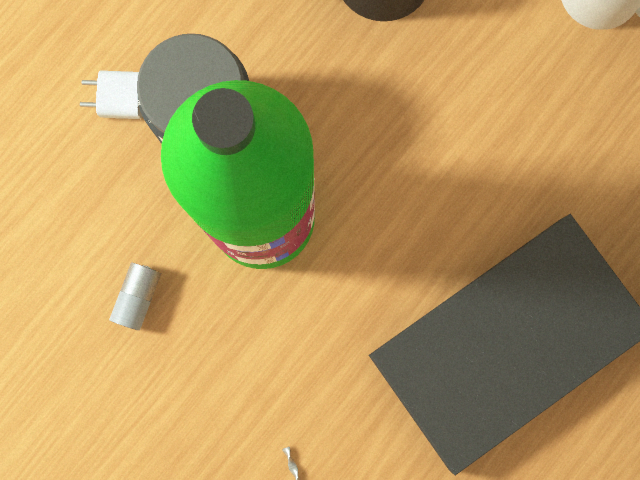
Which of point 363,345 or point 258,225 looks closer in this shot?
point 258,225

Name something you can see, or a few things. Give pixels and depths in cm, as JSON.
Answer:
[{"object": "bottle", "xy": [243, 171], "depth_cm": 46.4}, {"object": "battery", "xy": [135, 296], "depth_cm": 70.6}]

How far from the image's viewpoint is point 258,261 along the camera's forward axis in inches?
26.51

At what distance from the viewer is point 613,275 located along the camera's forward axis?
701 millimetres

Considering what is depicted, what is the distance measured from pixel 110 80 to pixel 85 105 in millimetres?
31

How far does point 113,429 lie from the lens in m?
0.717

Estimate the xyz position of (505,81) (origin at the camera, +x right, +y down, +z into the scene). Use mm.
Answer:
(158, -135, 756)

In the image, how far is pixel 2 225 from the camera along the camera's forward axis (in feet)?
2.423

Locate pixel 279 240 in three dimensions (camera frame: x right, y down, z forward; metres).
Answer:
(-0.027, 0.000, 0.592)

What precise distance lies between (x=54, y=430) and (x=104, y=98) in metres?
0.274

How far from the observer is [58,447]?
2.347ft

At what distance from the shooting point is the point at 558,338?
2.278 ft

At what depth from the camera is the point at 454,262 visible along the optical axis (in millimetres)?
736

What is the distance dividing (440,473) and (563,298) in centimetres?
17.2

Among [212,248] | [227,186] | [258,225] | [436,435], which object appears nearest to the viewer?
[227,186]

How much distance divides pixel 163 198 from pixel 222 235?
0.216 m

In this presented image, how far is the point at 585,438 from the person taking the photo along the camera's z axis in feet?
2.353

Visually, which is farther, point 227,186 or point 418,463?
point 418,463
